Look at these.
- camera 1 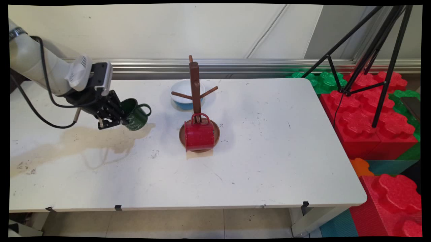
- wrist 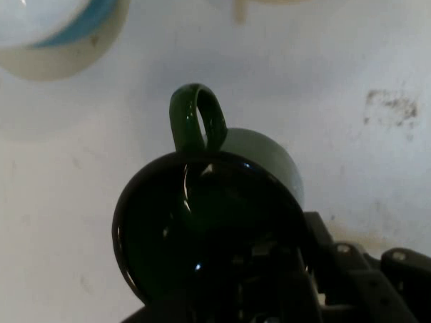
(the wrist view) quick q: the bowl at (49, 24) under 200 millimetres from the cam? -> No
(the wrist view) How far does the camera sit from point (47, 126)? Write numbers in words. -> Three hundred sixty-eight millimetres
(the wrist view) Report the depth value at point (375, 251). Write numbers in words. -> Two hundred ninety-eight millimetres
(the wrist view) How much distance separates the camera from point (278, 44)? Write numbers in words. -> Three hundred eighteen millimetres
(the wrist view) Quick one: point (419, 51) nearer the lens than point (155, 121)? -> Yes
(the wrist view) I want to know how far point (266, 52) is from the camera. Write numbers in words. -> Three hundred twenty millimetres
